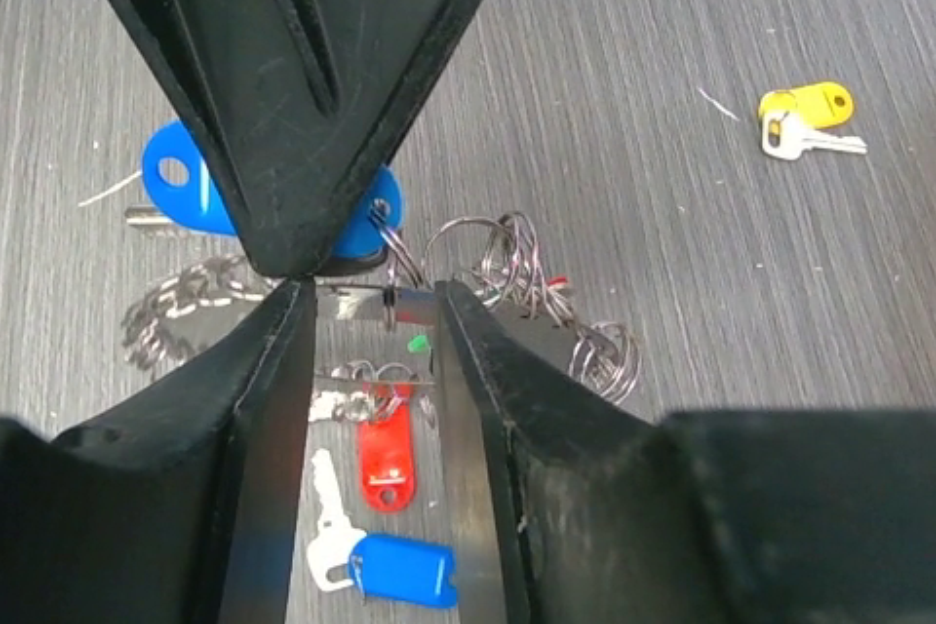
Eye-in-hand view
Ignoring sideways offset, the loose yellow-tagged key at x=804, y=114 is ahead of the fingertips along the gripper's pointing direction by 193 mm.
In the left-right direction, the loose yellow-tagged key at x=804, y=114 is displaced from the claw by 210 mm to the right.
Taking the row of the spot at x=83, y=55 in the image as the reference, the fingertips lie below it.
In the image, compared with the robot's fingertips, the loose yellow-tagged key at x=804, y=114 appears higher.
